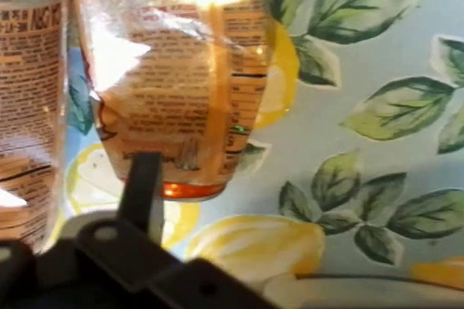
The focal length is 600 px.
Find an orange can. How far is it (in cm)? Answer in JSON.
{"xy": [171, 43], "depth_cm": 25.3}
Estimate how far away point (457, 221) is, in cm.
33.1
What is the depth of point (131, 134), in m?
0.279
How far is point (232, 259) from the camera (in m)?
0.355
